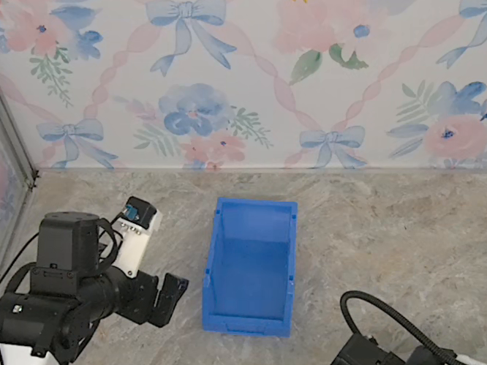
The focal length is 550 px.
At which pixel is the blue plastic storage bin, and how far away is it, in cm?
(259, 238), 110.8 cm
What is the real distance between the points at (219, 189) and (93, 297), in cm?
62.3
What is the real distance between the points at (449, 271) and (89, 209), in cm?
74.8
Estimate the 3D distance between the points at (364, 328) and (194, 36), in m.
0.619
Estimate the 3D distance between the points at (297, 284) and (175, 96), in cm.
45.2
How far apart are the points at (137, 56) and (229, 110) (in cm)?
21.5
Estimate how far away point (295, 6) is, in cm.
96.7
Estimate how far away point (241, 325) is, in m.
0.940
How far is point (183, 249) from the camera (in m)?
1.094
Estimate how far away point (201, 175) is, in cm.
122.7
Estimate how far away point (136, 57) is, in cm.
104.2
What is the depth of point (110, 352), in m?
0.957
